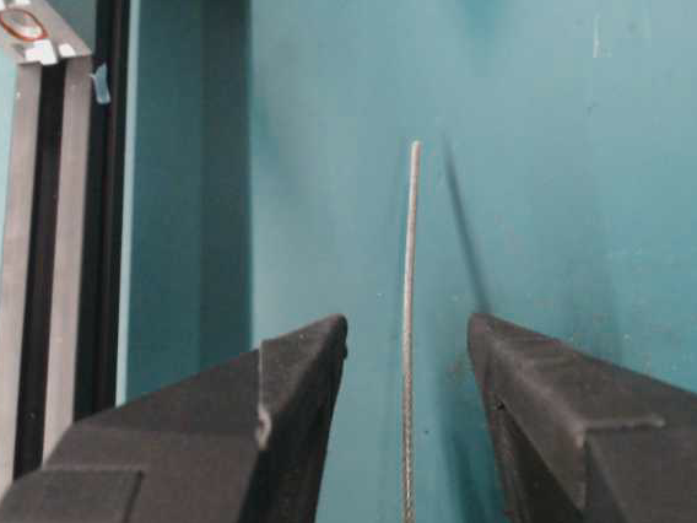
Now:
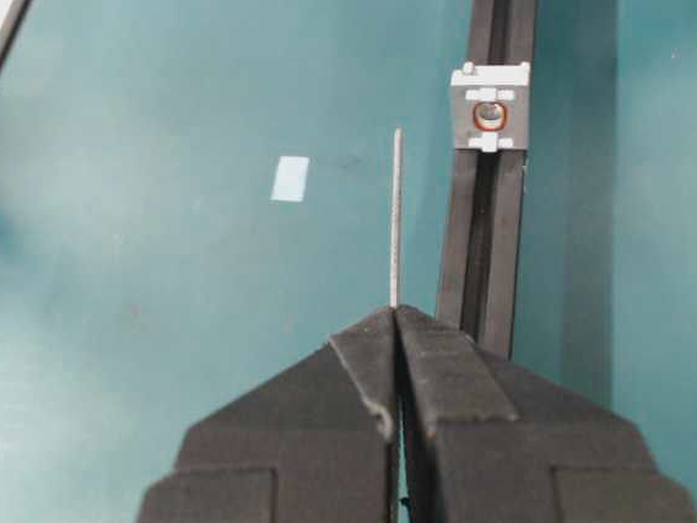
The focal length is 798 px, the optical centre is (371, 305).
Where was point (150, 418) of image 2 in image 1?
out of view
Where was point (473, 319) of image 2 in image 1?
[47, 263]
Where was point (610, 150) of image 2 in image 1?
[243, 28]
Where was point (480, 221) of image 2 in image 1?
[55, 146]
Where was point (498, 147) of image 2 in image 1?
[60, 57]
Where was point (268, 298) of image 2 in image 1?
out of view
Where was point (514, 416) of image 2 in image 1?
on the gripper
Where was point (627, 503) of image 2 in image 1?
on the gripper
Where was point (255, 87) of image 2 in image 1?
out of view
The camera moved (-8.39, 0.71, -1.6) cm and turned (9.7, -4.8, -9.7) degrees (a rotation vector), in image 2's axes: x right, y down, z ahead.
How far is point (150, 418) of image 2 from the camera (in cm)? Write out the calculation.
In image 1: out of view, so can't triangulate
Depth by eye ~ 24.3 cm
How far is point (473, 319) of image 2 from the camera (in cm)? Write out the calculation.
In image 1: (47, 263)
Lens distortion: small
Without the rotation = (47, 263) rotated by (-9.7, 4.8, 9.7) degrees = (122, 350)
Shift in x = 122 - 473 = -351 px
Pixels from centre = 122 - 371 = -249 px
Depth = (focal length * move right - pixels from centre * move ahead) / shift = (798 * (-8.39) - (-249) * (-1.6)) / (-351) = (-6695.22 - 398.4) / (-351) = -7093.62 / (-351) = 20.2 cm
